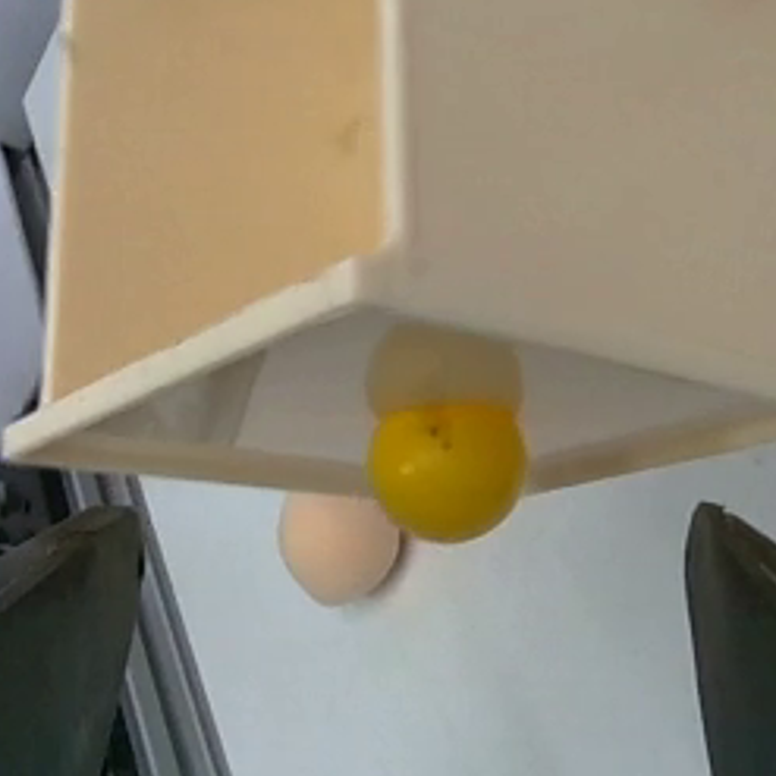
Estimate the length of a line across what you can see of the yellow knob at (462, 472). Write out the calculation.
Real size ≈ 1.9 cm
Edges: (369, 472), (526, 472)
Size in pixels = 526 - 369 = 157 px
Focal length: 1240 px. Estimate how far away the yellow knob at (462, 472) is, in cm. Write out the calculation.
Depth = focal length * real size / size in pixels = 1240 * 1.9 / 157 = 15.0 cm
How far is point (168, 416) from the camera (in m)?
0.139
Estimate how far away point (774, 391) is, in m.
0.136
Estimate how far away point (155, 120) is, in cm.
17.1
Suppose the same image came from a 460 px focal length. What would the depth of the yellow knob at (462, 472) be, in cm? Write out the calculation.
Depth = focal length * real size / size in pixels = 460 * 1.9 / 157 = 5.6 cm
